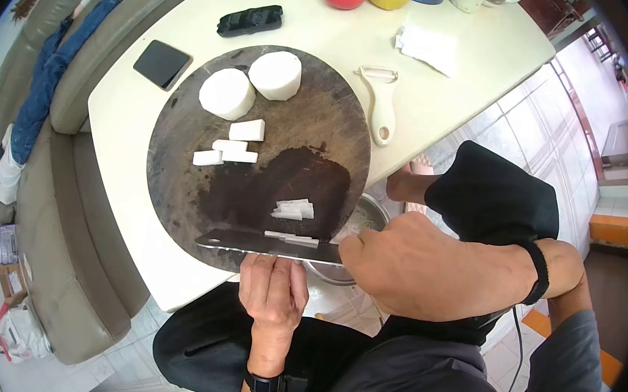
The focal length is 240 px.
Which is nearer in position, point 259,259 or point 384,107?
point 259,259

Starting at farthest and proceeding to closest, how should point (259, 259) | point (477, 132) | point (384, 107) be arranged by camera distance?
point (477, 132) > point (384, 107) > point (259, 259)

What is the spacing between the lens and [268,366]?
0.808 feet

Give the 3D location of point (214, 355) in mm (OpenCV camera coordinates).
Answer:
(-143, 231, 261)

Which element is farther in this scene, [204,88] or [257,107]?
[257,107]

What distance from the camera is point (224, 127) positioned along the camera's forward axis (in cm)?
27.9

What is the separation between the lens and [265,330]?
0.824 feet

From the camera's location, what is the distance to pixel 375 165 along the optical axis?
30.3 cm

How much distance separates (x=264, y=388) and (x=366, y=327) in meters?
0.271

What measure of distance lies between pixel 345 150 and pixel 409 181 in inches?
12.05

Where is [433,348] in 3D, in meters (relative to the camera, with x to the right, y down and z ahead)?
(0.192, 0.233, 0.272)

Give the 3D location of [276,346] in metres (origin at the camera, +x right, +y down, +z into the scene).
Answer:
(-0.047, 0.192, 0.253)

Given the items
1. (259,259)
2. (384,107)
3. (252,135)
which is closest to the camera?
(259,259)

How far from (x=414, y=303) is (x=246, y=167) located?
230 millimetres

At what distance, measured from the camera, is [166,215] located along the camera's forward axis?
277 millimetres

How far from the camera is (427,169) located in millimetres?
715

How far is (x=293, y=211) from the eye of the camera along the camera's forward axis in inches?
10.19

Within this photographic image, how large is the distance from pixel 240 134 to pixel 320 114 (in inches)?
3.87

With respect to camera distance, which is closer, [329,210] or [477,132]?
[329,210]

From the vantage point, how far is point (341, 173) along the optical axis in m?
0.265

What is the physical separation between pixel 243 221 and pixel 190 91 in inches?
8.19

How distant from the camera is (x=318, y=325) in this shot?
0.454m

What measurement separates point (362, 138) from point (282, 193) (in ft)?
0.371
